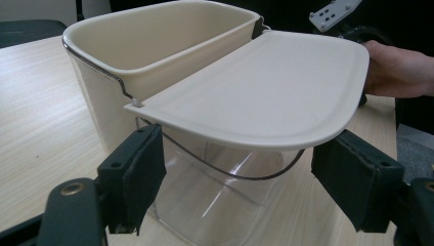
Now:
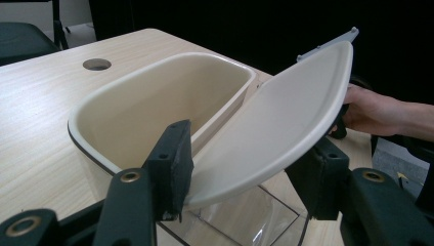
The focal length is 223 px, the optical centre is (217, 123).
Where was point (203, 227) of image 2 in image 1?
[207, 179]
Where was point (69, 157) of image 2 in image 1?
[80, 115]
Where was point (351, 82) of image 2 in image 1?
[369, 38]
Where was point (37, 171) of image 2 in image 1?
[50, 126]
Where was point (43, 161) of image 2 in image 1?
[56, 118]
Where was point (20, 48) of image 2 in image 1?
hidden
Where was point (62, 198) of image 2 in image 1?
[72, 148]
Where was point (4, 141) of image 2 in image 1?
[23, 102]
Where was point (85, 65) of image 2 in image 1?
hidden
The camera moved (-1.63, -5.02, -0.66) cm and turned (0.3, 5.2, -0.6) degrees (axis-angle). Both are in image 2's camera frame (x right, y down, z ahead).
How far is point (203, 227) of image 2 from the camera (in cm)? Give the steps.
In image 1: (207, 179)
Lens distortion: small
Corrected for the turn = (207, 179) rotated by (-0.3, -5.2, 0.6) degrees = (186, 181)
Disparity in y = 181 - 227 = -46 px
Pixels from centre = 181 - 123 = 58 px
Depth = (focal length × move down - pixels from centre × move ahead) / disparity = (223 × (-5.02) - 58 × (-0.66)) / (-46) = (-1119.46 - (-38.28)) / (-46) = -1081.18 / (-46) = 23.5 cm
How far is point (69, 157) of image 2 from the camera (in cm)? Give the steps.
In image 1: (80, 115)
Lens distortion: small
Corrected for the turn = (80, 115) rotated by (-0.3, -5.2, 0.6) degrees = (51, 114)
Disparity in y = 114 - 157 = -43 px
Pixels from centre = 114 - 123 = -9 px
Depth = (focal length × move down - pixels from centre × move ahead) / disparity = (223 × (-5.02) - (-9) × (-0.66)) / (-43) = (-1119.46 - 5.94) / (-43) = -1125.4 / (-43) = 26.2 cm
